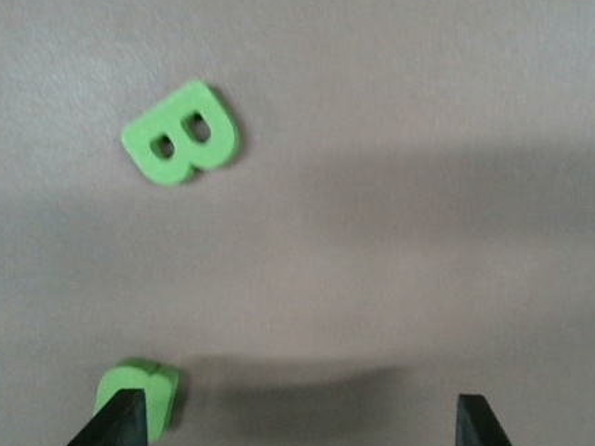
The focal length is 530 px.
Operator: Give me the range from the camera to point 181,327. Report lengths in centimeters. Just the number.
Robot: 17.8
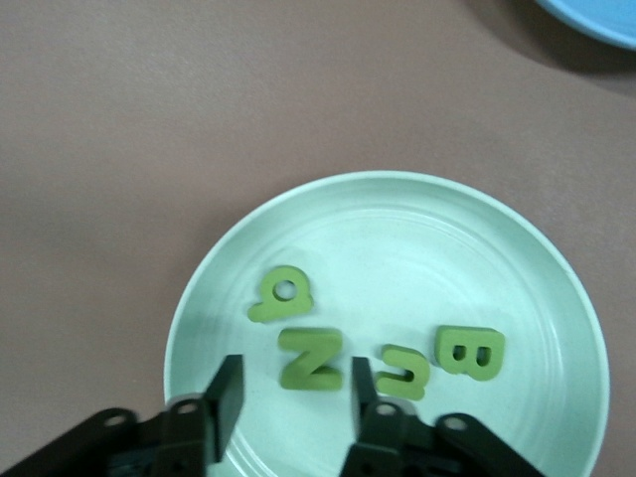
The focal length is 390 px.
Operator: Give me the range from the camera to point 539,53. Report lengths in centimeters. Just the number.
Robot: 18.0
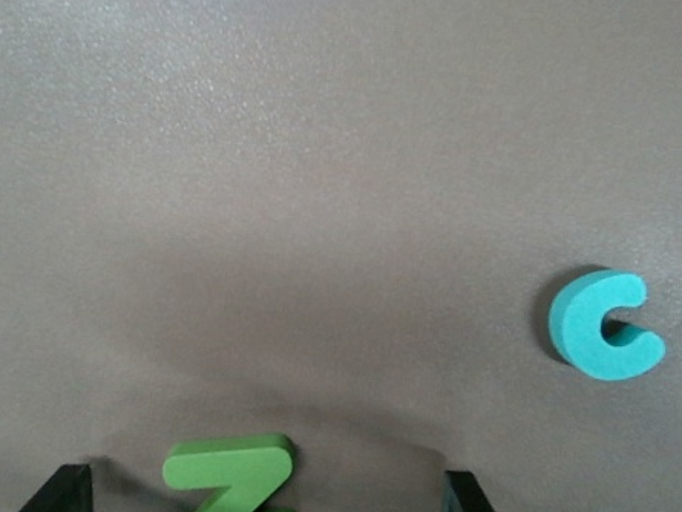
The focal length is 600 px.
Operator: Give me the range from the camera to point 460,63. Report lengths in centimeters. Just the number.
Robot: 14.0
